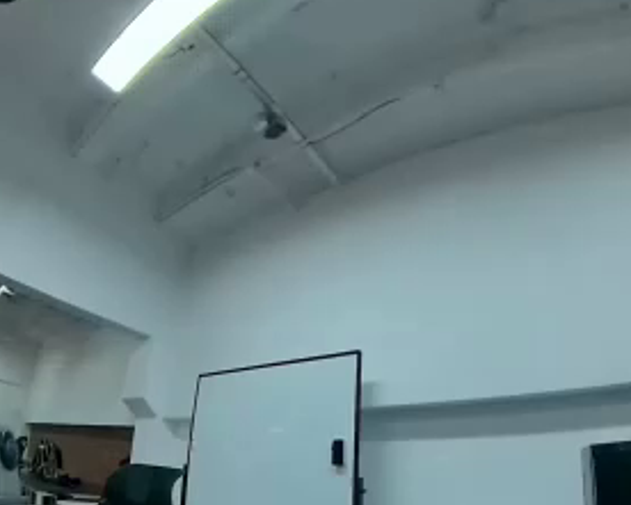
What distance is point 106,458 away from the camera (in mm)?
2990

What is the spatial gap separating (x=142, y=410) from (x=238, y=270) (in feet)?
4.596

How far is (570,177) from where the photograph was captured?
1.521 meters

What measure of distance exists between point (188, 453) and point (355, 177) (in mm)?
2120

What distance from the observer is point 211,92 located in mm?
2382

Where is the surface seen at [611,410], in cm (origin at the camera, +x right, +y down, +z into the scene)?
(117.8, 55.8, 96.1)

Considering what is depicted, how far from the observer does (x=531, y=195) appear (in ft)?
5.239

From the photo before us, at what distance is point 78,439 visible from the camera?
357.2 cm

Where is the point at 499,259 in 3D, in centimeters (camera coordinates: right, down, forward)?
(85.6, -0.5, 150.8)

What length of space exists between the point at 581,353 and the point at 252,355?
184.8 centimetres

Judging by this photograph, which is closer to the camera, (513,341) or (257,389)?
(513,341)

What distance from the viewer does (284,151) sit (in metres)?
2.345

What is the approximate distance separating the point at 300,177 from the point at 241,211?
0.676 m

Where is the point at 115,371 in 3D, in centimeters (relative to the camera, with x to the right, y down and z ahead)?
(-220.3, 113.9, 344.1)

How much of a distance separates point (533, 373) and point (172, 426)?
248.4 centimetres

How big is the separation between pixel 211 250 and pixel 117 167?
1.081 metres

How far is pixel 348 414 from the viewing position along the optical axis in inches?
53.35

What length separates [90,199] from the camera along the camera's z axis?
2.760 metres

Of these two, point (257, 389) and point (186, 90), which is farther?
point (186, 90)

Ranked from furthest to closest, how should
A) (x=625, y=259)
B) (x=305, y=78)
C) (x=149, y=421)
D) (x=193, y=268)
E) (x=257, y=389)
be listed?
(x=193, y=268), (x=149, y=421), (x=305, y=78), (x=257, y=389), (x=625, y=259)

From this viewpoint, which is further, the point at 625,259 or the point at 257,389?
the point at 257,389

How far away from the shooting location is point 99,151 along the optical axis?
112.21 inches

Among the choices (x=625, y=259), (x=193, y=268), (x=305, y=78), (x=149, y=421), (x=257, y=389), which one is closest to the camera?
(x=625, y=259)
